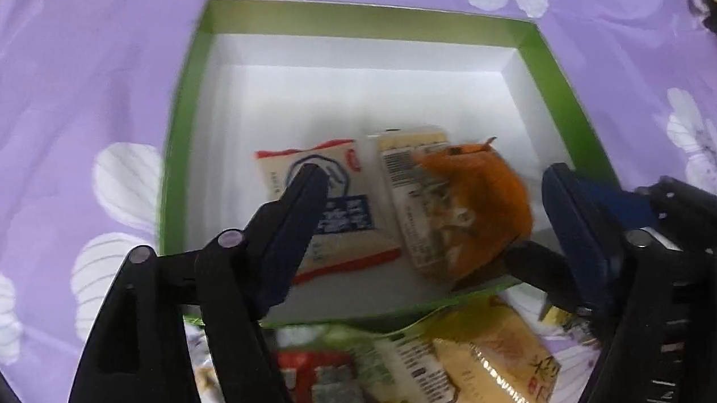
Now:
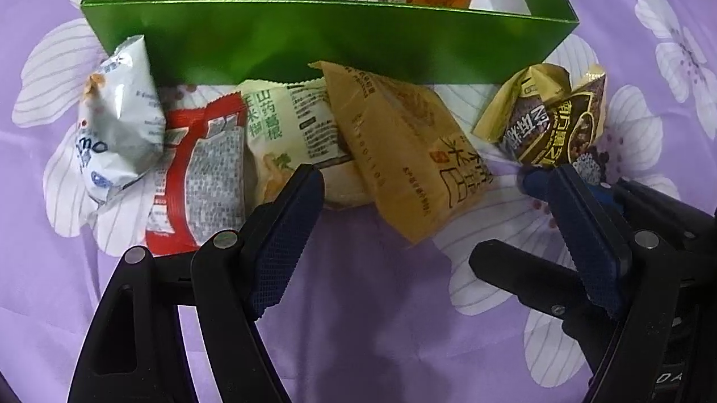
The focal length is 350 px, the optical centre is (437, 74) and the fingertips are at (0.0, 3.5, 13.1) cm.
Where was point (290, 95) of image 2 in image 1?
[395, 347]
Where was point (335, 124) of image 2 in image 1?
[444, 372]
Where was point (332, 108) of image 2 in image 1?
[439, 359]
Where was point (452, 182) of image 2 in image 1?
[543, 401]
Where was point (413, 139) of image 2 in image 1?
[515, 384]
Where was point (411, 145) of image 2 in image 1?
[514, 389]
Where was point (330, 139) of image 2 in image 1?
[443, 387]
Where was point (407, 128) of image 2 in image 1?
[510, 377]
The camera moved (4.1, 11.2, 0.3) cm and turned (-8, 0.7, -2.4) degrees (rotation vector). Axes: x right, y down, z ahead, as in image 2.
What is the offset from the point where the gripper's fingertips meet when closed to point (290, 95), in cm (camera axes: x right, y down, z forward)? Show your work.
In image 1: (395, 347)
Lens distortion: too large to triangulate
Depth by eye: about 15.8 cm
Right of the camera: about -7.1 cm
Down from the camera: about 1.0 cm
From the fingertips = (right, down, depth) - fingertips = (-7.1, 1.0, 15.8) - (0.0, 3.5, 13.1) = (-7.1, -2.5, 2.7) cm
Would the fingertips close on that exact spot? no
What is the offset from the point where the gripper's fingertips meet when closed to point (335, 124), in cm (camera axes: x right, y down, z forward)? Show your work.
In image 1: (444, 372)
Lens distortion: too large to triangulate
Depth by eye: about 14.9 cm
Right of the camera: about -4.5 cm
Down from the camera: about 2.2 cm
From the fingertips = (right, down, depth) - fingertips = (-4.5, 2.2, 14.9) - (0.0, 3.5, 13.1) = (-4.5, -1.3, 1.8) cm
Would the fingertips close on that exact spot? no
